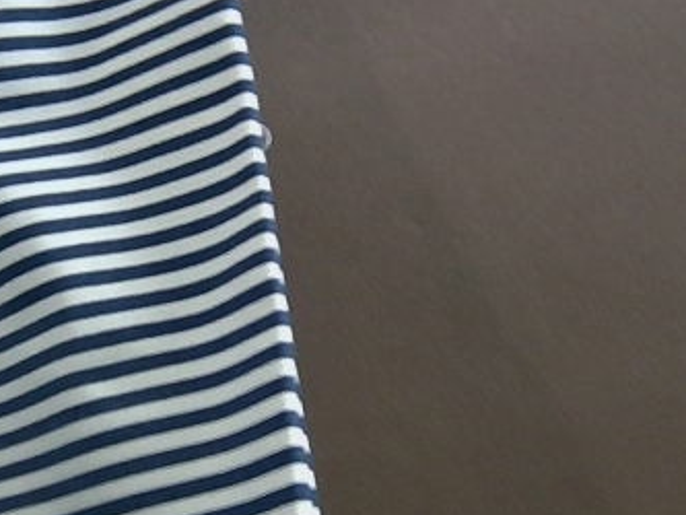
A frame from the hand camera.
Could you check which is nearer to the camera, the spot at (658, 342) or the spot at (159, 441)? the spot at (159, 441)
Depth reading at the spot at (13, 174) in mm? about 204mm
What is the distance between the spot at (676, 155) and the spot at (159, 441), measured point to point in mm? about 128mm
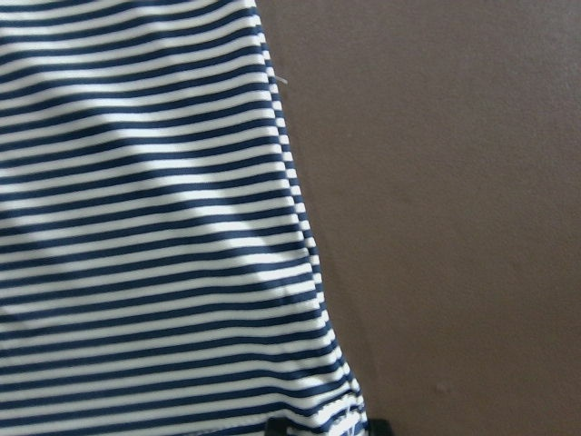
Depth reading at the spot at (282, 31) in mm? about 155mm
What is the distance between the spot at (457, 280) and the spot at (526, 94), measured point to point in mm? about 72mm
